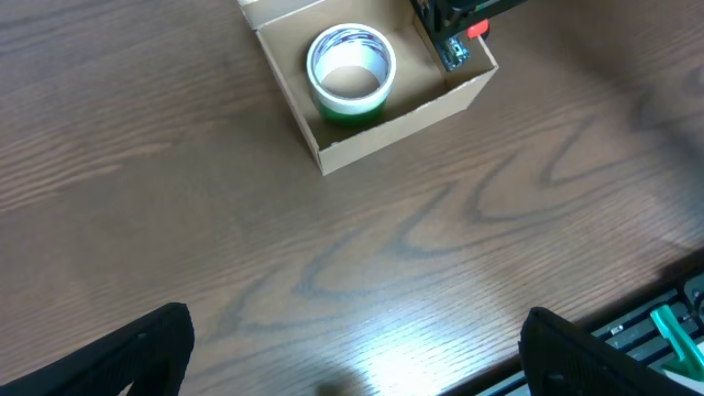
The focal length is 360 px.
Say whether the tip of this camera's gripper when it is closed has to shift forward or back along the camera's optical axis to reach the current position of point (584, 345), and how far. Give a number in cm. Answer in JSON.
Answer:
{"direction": "back", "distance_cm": 2.4}

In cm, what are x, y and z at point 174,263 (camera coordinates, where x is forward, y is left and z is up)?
(39.7, 20.1, -7.3)

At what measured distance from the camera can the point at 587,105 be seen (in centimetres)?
43.6

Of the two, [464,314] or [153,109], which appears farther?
[153,109]

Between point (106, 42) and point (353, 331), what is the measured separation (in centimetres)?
46.1

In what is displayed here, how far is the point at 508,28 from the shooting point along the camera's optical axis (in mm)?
452

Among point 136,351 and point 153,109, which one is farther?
point 153,109

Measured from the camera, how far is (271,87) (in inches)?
17.04

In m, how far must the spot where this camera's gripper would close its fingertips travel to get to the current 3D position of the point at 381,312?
0.31

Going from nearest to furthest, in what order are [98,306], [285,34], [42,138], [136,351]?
[136,351]
[285,34]
[98,306]
[42,138]

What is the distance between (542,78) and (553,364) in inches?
17.63

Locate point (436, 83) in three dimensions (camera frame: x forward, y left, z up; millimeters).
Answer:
(437, -100, 141)

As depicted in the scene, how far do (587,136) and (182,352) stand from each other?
19.06 inches

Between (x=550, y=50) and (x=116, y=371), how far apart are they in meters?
0.53

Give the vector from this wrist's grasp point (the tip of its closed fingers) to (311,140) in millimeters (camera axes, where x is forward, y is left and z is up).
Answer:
(237, 39, 88)

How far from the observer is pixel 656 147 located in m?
0.43

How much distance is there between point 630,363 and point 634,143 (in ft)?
1.56

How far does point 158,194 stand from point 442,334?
14.07 inches

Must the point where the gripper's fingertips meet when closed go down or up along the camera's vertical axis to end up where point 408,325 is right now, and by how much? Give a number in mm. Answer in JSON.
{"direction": "down", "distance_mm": 105}

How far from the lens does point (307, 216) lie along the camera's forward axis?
408mm

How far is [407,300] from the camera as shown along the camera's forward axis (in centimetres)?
39.5

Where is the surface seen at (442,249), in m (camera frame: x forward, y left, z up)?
(0.405, -0.100, -0.058)

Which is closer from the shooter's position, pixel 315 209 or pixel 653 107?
pixel 315 209

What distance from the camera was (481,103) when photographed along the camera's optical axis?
43.4 cm

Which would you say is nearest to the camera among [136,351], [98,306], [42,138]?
[136,351]

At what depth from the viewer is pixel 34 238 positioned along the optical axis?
39.9 cm

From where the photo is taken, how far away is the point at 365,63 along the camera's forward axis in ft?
1.39
